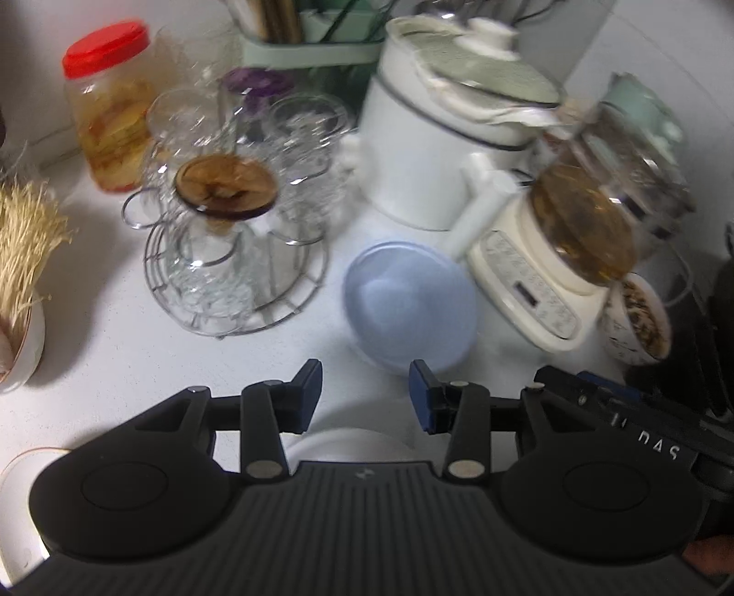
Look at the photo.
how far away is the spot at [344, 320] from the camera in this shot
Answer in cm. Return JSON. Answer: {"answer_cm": 26.3}
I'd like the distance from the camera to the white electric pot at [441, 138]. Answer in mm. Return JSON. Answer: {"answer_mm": 260}
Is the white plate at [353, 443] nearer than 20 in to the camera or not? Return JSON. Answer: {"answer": true}
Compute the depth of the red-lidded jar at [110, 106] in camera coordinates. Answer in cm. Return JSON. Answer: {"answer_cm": 22.2}
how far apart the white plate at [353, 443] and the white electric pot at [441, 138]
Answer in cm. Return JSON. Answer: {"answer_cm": 23.9}
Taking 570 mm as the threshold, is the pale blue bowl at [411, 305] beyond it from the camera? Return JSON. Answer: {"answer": false}
